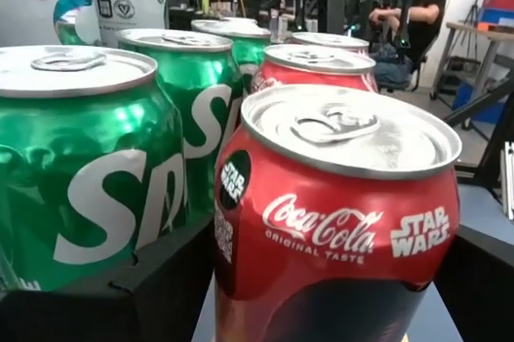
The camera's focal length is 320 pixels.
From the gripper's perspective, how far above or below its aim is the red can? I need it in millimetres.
27 mm up
